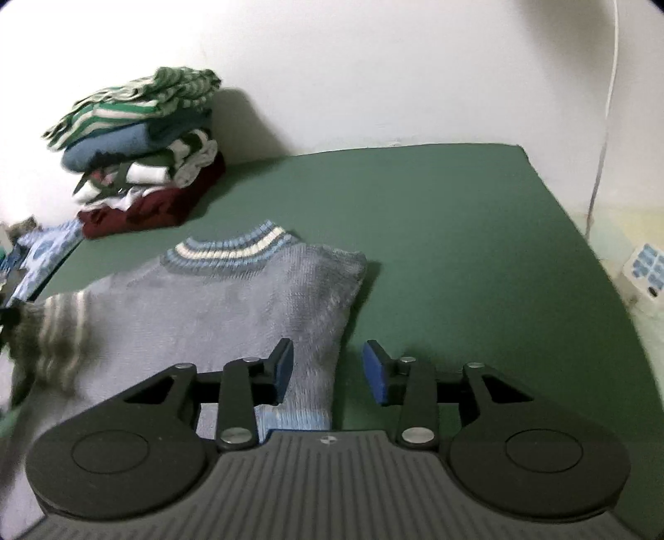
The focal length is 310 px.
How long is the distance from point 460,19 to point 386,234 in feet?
1.204

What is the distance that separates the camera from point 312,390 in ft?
0.580

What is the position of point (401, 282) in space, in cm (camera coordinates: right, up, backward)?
(5.9, -1.1, -25.2)

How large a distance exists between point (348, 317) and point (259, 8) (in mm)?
471

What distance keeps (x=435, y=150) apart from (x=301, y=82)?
241mm

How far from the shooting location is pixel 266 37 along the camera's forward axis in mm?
378

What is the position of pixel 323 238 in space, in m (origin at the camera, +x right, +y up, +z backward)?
(-0.007, 0.031, -0.316)

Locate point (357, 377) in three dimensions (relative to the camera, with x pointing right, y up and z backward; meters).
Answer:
(0.018, -0.071, -0.194)

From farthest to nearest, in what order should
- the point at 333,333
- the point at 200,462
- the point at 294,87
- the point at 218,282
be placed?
the point at 294,87
the point at 218,282
the point at 333,333
the point at 200,462

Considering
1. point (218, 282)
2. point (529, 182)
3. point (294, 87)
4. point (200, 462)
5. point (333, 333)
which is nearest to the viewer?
point (200, 462)

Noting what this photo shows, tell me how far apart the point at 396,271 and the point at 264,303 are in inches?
4.50

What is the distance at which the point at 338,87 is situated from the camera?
1.409 feet

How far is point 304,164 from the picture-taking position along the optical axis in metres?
0.476

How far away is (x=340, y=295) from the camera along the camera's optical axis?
23.3 cm

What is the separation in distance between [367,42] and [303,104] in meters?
0.148

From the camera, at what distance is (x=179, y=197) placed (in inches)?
15.23

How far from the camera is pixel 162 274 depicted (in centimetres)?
30.1

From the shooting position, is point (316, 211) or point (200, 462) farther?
point (316, 211)

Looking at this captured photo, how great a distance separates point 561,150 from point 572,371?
18.22 inches

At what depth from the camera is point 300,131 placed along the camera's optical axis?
48.7 centimetres

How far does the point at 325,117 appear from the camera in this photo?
46.6 cm

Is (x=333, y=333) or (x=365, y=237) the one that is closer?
(x=333, y=333)

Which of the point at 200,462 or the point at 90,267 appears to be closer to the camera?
the point at 200,462
